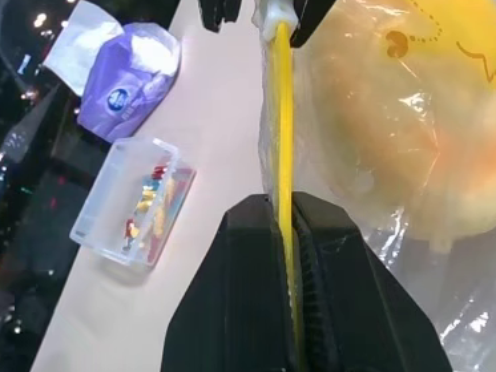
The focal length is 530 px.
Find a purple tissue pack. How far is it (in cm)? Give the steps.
Location: (134, 71)
Edge pixels: (101, 135), (156, 25)
Size in pixels = sqrt((156 - 101)^2 + (135 - 25)^2) = 123 px
True size: about 13.2 cm
Depth = focal length * true size / size in pixels = 530 * 13.2 / 123 = 56.9 cm
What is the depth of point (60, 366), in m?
0.435
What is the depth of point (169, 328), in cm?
6.6
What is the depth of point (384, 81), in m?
0.147
